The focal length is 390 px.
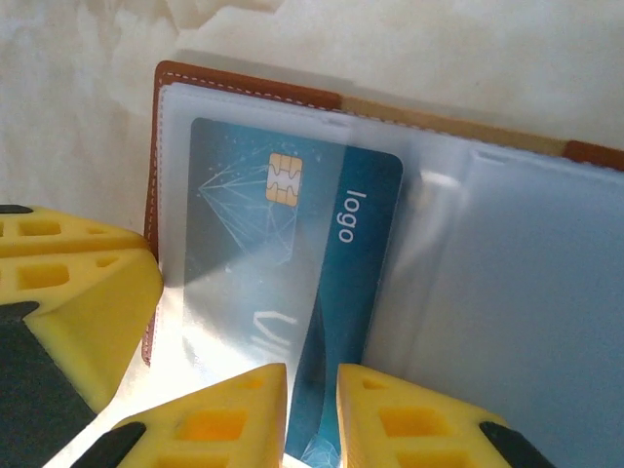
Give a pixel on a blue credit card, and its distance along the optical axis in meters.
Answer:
[283,234], 0.091 meters

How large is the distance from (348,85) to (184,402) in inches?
2.93

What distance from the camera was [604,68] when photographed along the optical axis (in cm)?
6.4

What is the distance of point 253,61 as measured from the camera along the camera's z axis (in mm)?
99

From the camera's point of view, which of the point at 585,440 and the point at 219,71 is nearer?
the point at 585,440

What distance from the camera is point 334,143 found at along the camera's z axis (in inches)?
3.15

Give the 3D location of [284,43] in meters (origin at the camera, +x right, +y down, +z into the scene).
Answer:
(-0.007, -0.048, 0.094)

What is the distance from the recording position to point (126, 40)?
122mm

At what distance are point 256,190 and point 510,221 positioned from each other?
55 millimetres

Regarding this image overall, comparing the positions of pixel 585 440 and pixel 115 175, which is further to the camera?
pixel 115 175

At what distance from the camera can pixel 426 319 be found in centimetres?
8.2

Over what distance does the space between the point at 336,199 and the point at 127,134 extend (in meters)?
0.09

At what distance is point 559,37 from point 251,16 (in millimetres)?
70

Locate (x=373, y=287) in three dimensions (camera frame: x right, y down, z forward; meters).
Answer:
(0.014, 0.011, 0.085)

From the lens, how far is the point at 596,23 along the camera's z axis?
0.208 feet

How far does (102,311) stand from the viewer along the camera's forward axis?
0.305 ft

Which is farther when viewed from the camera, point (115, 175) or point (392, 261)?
point (115, 175)

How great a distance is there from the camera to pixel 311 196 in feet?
0.28
